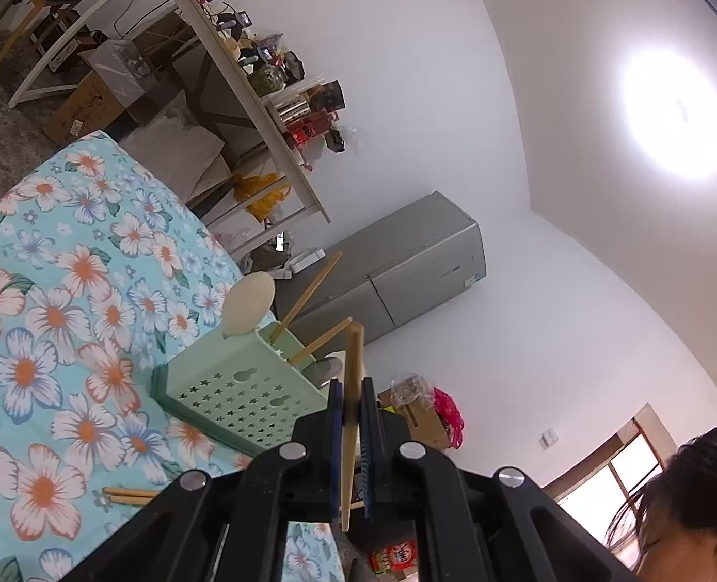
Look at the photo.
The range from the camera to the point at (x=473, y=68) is 6.5 ft.
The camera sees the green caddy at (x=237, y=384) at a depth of 0.9 ft.
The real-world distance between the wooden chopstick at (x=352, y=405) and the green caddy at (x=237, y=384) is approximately 0.7 ft.
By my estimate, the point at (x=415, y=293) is 7.6 ft from the camera.
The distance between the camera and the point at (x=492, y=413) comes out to 6.0 ft.
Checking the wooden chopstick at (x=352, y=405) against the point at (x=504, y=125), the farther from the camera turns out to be the point at (x=504, y=125).
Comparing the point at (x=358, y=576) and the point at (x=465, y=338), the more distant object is the point at (x=465, y=338).
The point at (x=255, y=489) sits 0.2 ft from the camera.
